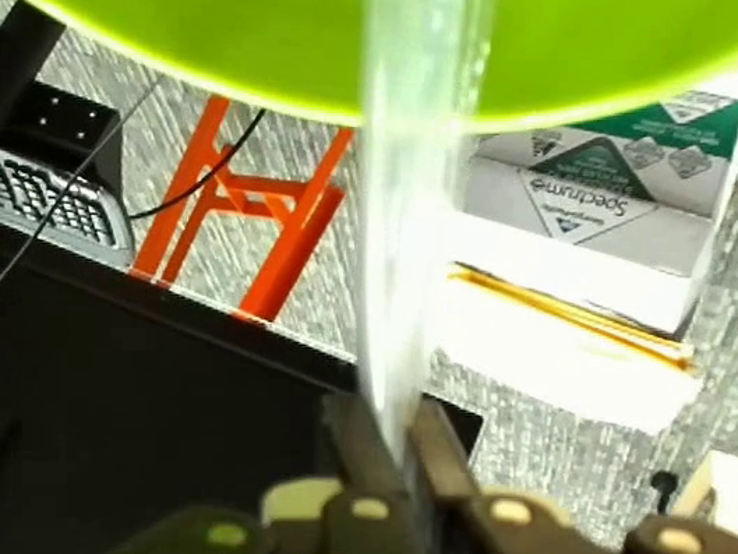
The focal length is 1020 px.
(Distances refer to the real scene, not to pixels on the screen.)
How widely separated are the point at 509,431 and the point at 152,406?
103.07 inches

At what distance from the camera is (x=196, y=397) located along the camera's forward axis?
40.49 inches

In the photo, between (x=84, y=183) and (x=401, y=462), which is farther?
(x=84, y=183)

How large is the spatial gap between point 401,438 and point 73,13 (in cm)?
9.9

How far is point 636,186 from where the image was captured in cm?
134.7

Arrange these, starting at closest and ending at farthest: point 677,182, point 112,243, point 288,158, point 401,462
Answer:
1. point 401,462
2. point 112,243
3. point 677,182
4. point 288,158

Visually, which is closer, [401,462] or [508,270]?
[401,462]

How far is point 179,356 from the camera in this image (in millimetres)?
1050

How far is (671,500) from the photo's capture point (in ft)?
11.08

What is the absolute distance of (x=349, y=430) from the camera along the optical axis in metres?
0.15

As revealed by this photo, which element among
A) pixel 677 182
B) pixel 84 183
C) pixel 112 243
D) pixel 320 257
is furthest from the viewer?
pixel 320 257

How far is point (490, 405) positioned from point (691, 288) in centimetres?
214.3

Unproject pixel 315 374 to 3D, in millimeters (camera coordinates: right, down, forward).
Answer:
(-55, 100, 1049)

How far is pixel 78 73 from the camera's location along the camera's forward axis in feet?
7.84

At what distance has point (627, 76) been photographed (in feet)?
0.50

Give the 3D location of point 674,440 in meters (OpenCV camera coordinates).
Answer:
(0.834, 0.460, 2.985)

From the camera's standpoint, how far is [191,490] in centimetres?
98.1

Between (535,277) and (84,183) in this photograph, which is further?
(535,277)

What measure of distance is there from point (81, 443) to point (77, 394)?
2.14 inches

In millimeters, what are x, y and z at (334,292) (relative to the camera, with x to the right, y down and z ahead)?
(-101, 44, 2893)

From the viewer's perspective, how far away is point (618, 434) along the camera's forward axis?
10.358ft

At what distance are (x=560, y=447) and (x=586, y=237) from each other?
2239mm

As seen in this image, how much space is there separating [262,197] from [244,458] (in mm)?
1337
